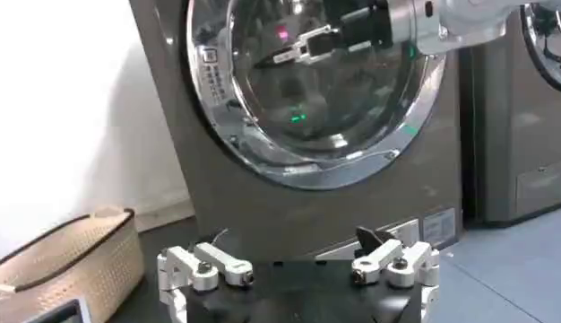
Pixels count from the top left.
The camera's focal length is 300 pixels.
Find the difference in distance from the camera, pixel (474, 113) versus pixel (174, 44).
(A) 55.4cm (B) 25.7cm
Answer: B
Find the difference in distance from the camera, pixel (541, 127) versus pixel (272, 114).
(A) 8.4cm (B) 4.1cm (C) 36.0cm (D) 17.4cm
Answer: D
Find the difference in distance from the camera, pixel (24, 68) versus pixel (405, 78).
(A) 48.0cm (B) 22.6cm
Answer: A
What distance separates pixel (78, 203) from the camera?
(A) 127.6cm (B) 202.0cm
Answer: A
